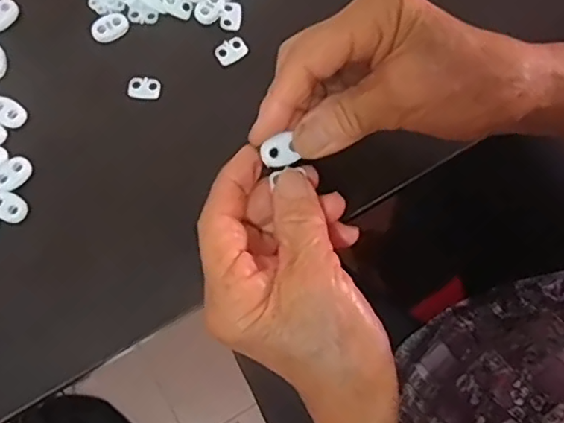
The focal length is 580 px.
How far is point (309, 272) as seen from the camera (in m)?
0.240

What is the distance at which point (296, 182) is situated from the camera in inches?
10.68

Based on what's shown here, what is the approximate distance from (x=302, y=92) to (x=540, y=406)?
220 millimetres

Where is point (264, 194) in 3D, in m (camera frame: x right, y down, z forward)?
(-0.009, -0.008, 0.280)

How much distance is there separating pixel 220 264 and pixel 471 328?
25.9 cm

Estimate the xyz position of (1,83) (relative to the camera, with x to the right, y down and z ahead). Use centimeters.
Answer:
(-16.6, -7.6, 34.4)

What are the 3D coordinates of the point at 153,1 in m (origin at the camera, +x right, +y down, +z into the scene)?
(-0.079, -0.129, 0.357)

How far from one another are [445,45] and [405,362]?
30.2 cm

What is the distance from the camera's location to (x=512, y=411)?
1.072 ft

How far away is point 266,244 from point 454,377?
0.192 meters

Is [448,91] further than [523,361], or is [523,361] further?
[523,361]

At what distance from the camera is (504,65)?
24.0 centimetres

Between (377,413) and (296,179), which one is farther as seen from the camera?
(296,179)

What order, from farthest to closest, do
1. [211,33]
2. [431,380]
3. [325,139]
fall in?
[431,380]
[211,33]
[325,139]

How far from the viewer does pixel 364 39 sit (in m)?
0.244

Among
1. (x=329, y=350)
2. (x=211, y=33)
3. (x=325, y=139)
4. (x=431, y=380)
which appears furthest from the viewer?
(x=431, y=380)

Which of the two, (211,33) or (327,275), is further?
(211,33)

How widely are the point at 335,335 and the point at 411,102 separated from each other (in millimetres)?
102

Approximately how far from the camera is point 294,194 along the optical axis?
0.267 meters

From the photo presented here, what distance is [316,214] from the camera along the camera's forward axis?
0.856 ft

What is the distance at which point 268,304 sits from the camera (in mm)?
237

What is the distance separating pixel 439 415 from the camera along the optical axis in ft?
1.241

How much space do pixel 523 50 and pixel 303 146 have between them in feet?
0.337
